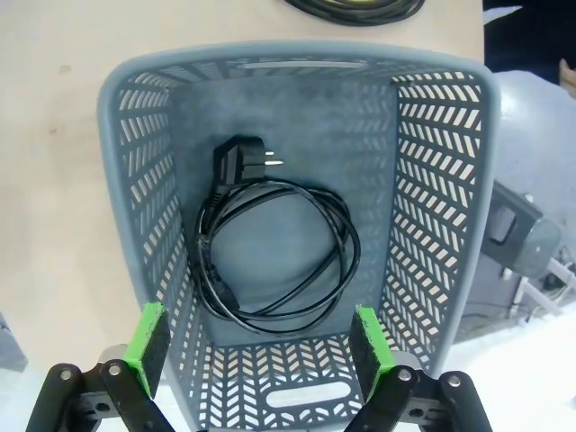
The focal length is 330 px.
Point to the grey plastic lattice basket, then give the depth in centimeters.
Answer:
(432,180), 24.0 centimeters

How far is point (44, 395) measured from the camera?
68mm

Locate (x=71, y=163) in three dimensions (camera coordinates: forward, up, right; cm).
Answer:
(25.3, 5.5, -20.0)

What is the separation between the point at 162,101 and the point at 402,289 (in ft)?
0.895

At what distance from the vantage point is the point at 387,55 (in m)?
0.143

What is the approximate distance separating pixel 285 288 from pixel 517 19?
69.0cm

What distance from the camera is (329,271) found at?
33.1cm

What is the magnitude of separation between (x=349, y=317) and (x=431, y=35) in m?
0.311

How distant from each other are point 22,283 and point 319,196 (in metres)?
0.355

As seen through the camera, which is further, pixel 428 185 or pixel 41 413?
pixel 428 185

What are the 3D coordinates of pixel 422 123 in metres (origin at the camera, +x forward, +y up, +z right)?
(0.240, 0.080, 0.109)

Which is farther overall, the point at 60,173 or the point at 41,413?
the point at 60,173

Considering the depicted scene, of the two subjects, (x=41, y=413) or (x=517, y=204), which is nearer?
(x=41, y=413)

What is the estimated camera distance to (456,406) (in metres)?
0.074

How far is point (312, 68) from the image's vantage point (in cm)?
21.3

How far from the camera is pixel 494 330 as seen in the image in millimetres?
1740

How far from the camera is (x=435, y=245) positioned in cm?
24.5

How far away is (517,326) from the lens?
5.670 feet
